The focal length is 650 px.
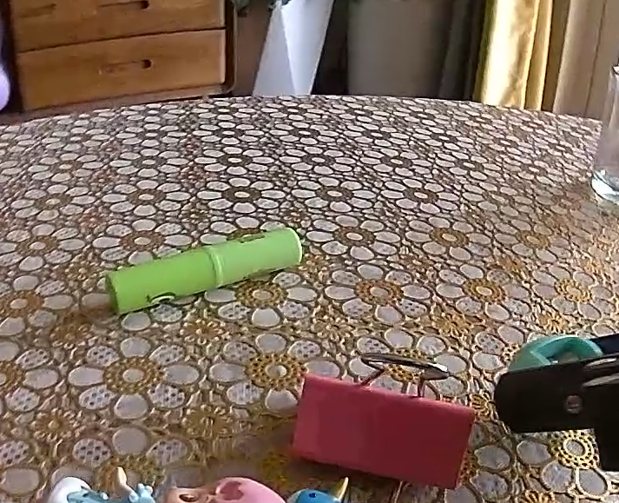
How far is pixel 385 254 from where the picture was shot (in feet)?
0.97

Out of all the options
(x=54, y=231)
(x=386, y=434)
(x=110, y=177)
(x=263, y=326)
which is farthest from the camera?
(x=110, y=177)

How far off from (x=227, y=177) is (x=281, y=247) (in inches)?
3.98

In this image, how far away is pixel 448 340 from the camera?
246 millimetres

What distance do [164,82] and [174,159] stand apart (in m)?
1.22

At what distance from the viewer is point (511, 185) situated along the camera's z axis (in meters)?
0.39

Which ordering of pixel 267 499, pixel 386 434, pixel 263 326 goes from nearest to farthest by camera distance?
pixel 267 499, pixel 386 434, pixel 263 326

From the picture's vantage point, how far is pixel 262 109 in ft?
1.50

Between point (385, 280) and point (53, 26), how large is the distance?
4.265 ft

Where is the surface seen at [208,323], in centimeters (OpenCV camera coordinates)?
(-3.8, 2.7, 24.0)

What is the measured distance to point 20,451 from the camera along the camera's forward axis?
6.95 inches

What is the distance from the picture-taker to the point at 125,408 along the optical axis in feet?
0.65

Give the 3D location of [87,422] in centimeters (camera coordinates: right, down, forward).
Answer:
(-6.9, 5.3, 19.1)

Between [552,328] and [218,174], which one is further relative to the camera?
[218,174]

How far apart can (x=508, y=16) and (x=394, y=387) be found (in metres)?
1.48

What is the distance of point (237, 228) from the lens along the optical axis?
305 millimetres

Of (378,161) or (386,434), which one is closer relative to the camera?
(386,434)

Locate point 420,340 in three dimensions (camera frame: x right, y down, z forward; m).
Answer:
(0.043, 0.033, 0.244)

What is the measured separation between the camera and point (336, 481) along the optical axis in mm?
181

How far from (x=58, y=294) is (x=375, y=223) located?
0.15 metres

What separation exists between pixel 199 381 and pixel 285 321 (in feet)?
0.15

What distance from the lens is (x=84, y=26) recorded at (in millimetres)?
1349

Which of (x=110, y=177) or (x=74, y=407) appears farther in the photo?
(x=110, y=177)
